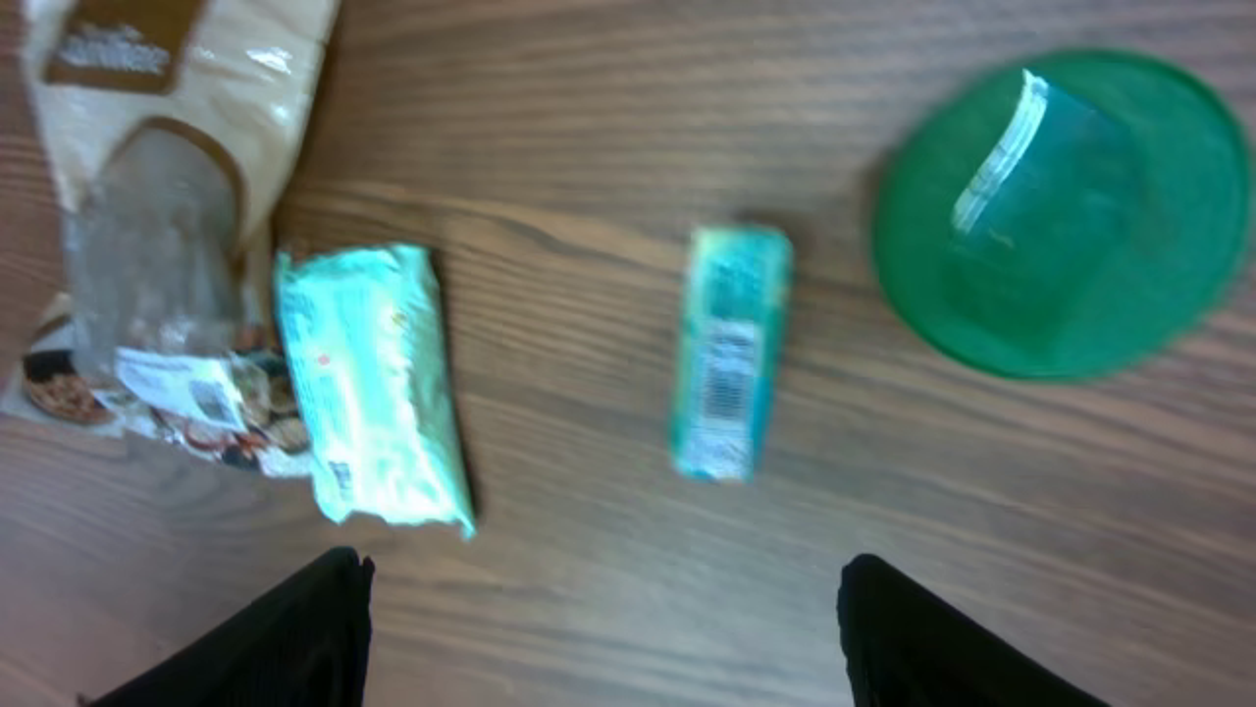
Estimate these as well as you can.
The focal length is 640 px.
Question: If the green-lidded container at (x=1062, y=224) were shoved to the right across the picture, would it head toward the middle or the edge?
Answer: The edge

Question: Would swinging the camera left bring the green-lidded container at (x=1062, y=224) closer to the middle of the image?
Answer: No

